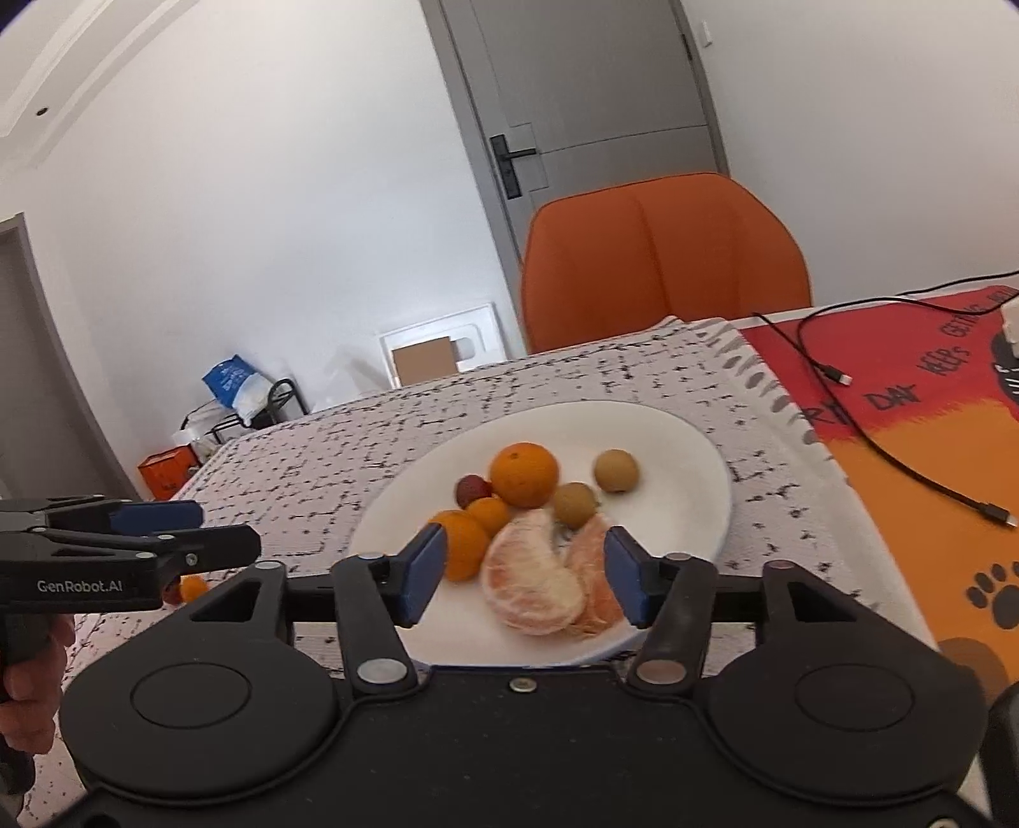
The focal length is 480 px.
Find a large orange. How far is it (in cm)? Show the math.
Location: (525, 470)
Opposite edges: (489, 475), (558, 475)
Span in the image = 558 - 489 = 69 px
Actual span ≈ 4.0 cm
Depth = focal length × actual span / span in the image = 480 × 4.0 / 69 = 27.8 cm
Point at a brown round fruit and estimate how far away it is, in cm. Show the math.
Location: (617, 472)
Opposite edges: (593, 471), (639, 471)
Span in the image = 639 - 593 = 46 px
Actual span ≈ 2.6 cm
Depth = focal length × actual span / span in the image = 480 × 2.6 / 46 = 27.1 cm
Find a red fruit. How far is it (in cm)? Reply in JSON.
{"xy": [472, 487], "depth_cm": 28.5}
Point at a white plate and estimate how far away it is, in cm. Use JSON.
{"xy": [681, 504], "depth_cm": 23.3}
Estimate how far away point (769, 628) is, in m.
0.064
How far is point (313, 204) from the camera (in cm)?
155.0
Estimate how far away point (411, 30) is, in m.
1.225
